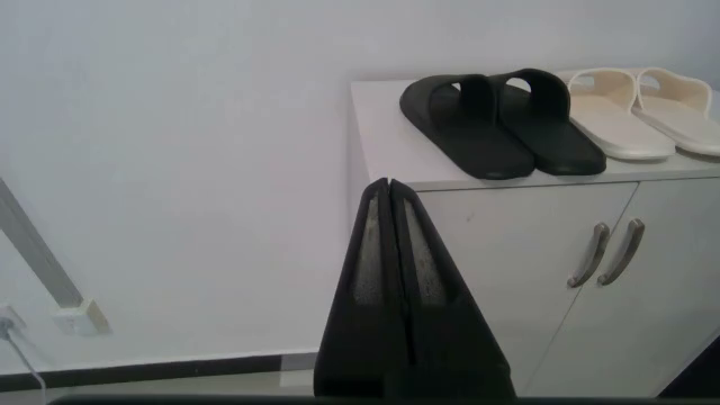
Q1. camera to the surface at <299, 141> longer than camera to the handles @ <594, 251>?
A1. Yep.

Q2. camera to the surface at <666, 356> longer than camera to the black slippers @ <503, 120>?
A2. Yep.

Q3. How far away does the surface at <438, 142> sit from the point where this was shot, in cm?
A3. 37.6 centimetres.

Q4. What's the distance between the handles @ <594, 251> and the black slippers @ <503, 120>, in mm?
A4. 179 millimetres.

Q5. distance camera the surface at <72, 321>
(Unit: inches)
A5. 30.0 inches.

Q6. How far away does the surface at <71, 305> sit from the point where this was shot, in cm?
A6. 75.5 centimetres.

